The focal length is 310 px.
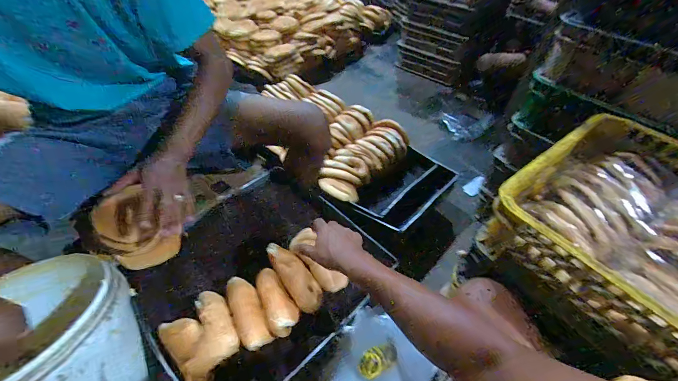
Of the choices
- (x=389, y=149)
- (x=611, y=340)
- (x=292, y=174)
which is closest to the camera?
(x=611, y=340)

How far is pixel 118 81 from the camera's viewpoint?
2.089ft

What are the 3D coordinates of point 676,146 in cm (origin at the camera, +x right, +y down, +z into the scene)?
(59.3, -7.8, 54.0)

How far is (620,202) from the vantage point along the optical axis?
585 millimetres

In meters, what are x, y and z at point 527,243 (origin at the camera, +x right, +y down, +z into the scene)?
(0.310, 0.087, 0.504)

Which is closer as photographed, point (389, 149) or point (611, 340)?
point (611, 340)

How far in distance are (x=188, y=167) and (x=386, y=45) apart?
5.877ft

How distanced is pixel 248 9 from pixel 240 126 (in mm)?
1833

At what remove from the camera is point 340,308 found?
0.63m

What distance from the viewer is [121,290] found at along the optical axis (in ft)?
1.89

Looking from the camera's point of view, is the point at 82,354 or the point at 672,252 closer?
the point at 82,354

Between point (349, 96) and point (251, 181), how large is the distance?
143.4cm

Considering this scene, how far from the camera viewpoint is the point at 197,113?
0.76 m

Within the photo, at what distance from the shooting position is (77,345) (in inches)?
17.98

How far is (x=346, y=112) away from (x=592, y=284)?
3.300 ft

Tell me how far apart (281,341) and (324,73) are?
6.134 ft

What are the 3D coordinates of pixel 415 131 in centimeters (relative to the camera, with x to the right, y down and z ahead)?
(47.2, -36.5, 189.1)

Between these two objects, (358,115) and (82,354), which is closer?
(82,354)

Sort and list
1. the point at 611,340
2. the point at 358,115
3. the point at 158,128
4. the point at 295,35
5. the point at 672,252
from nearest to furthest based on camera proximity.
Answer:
the point at 611,340
the point at 672,252
the point at 158,128
the point at 358,115
the point at 295,35

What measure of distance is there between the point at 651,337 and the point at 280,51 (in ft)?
5.86

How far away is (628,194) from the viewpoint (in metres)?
0.59

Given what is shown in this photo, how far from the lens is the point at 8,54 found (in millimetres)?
537

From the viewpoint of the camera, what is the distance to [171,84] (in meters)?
0.70
